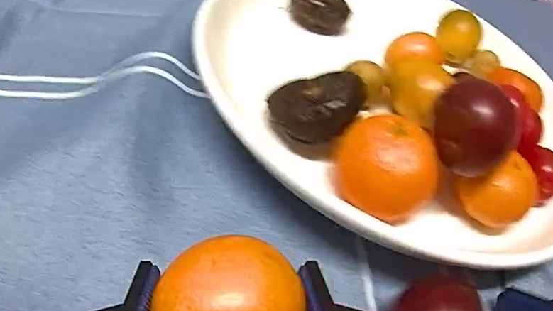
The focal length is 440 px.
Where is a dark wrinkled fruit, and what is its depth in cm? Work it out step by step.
Pixel: (309, 111)
Opposite edges: (272, 119), (364, 99)
Span in pixels = sqrt((364 - 272)**2 + (119 - 99)**2) = 94 px
Real span ~ 4.2 cm
Distance from the camera = focal length * real span / span in pixels = 440 * 4.2 / 94 = 19.7 cm
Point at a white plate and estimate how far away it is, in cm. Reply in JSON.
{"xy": [250, 47], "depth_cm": 24.5}
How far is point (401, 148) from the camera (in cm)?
16.0
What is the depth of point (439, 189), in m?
0.199
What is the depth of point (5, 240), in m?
0.159
